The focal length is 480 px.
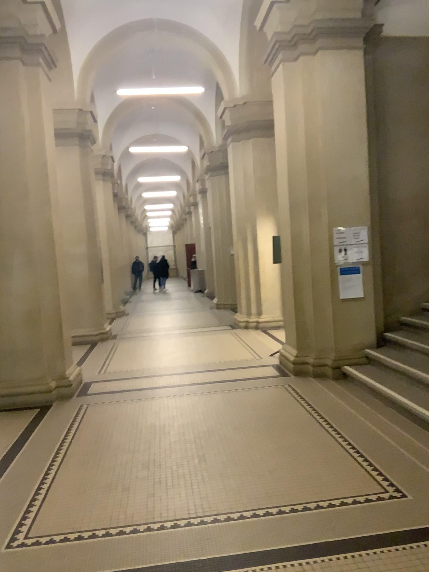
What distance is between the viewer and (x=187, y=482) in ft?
10.9

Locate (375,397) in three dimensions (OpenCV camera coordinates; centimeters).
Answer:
(163, 119, 480)

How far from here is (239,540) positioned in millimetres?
2629

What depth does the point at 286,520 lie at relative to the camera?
2.78 m

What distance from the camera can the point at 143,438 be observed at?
4207mm

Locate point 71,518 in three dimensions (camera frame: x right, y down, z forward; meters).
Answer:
(-0.88, 1.48, 2.95)

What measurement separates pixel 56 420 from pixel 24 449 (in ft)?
2.34

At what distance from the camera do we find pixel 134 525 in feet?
9.30

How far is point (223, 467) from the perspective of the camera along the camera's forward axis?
354 cm

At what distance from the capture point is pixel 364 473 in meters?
3.30

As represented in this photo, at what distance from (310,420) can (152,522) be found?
2.00 metres

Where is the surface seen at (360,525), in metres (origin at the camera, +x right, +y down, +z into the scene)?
(0.83, 1.39, 2.70)

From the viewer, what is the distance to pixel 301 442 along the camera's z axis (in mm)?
3902

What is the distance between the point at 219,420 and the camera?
4.55 metres
